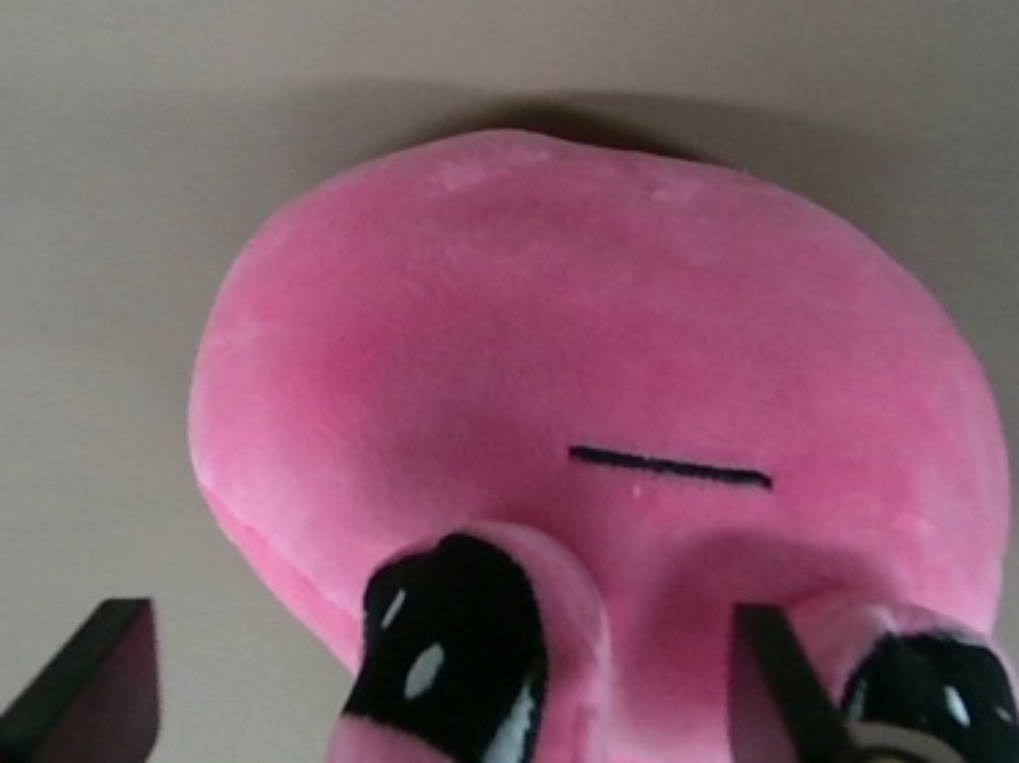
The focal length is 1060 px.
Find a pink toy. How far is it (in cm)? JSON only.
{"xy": [539, 397], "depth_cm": 19.0}
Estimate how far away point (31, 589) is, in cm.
38.5
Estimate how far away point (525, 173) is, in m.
0.228
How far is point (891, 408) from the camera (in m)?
0.199
